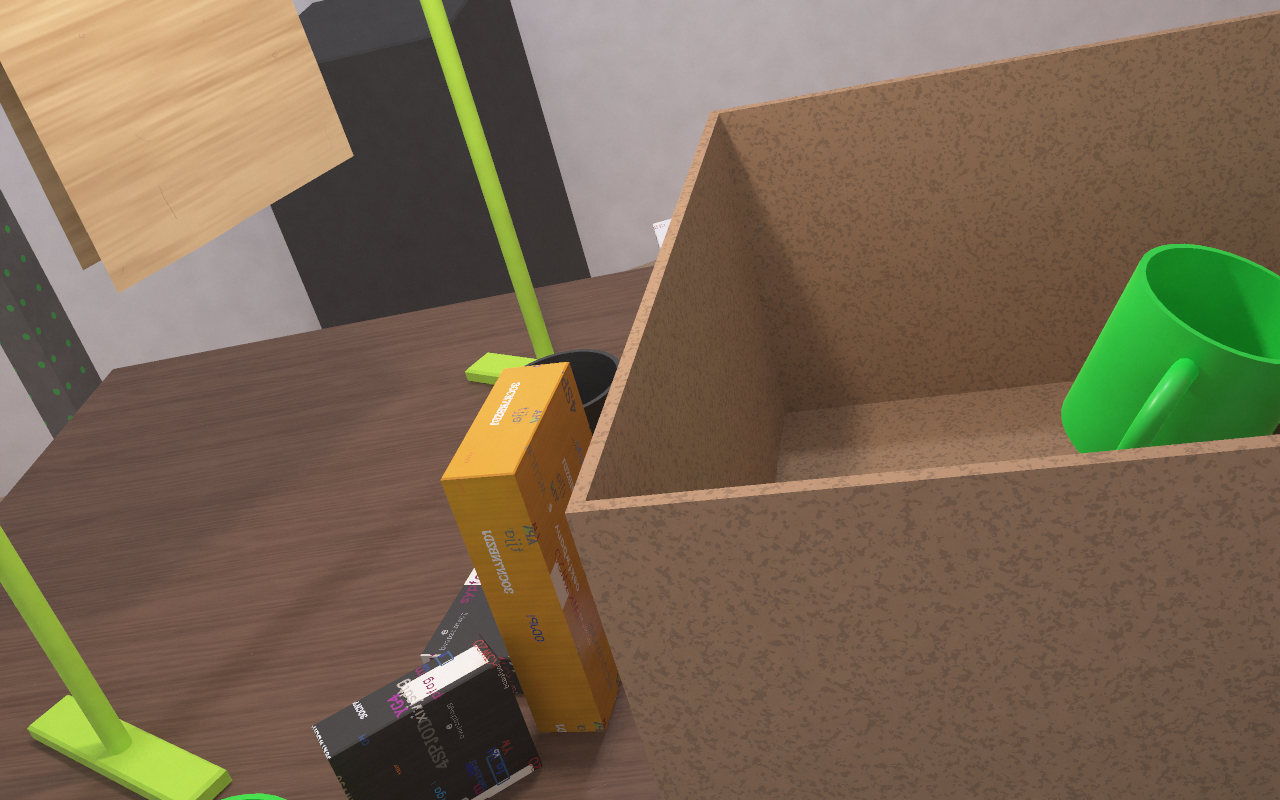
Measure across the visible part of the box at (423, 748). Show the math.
Physical span ≈ 9.0 cm
Opposite edges: (345, 792), (515, 698)
Apparent span = √((515 − 345)² + (792 − 698)²) = 194 px
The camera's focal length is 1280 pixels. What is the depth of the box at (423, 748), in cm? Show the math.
Depth = focal length × physical span ÷ apparent span = 1280 × 9.0 ÷ 194 = 59.4 cm
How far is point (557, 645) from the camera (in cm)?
63.8
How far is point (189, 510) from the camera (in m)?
0.972
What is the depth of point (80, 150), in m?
0.661
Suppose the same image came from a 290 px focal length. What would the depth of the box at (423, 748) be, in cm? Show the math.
Depth = focal length × physical span ÷ apparent span = 290 × 9.0 ÷ 194 = 13.5 cm
